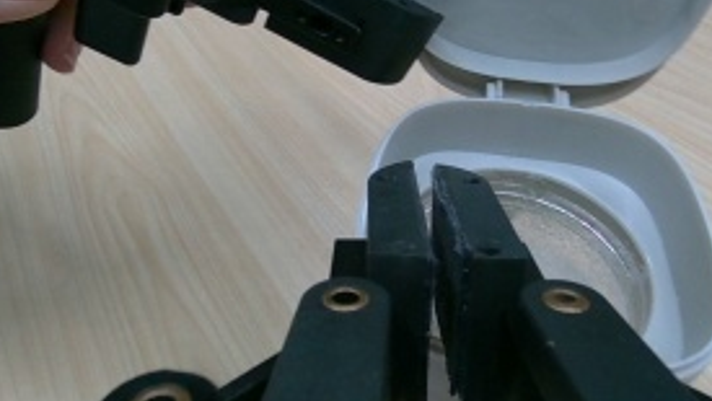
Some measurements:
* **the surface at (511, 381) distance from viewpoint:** 7.4 centimeters
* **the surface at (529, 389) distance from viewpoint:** 6.9 centimeters
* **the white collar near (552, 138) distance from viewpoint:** 14.5 centimeters
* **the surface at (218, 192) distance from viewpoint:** 26.5 centimeters
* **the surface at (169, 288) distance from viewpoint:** 23.0 centimeters
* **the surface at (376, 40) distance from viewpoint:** 13.3 centimeters
